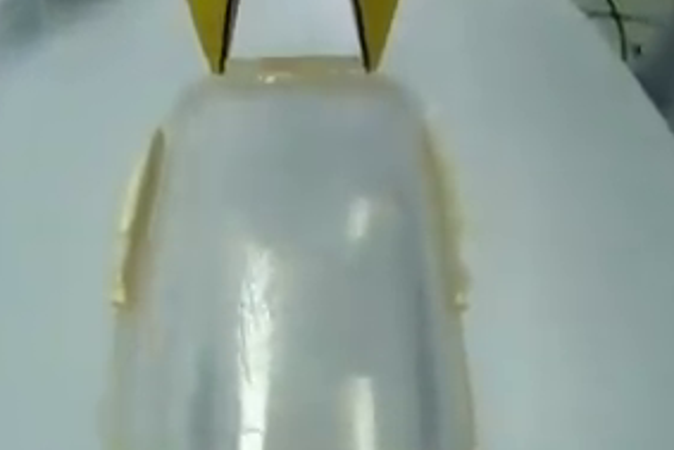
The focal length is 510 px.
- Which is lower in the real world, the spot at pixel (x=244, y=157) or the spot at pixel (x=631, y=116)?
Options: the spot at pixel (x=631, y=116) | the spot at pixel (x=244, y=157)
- the spot at pixel (x=631, y=116)
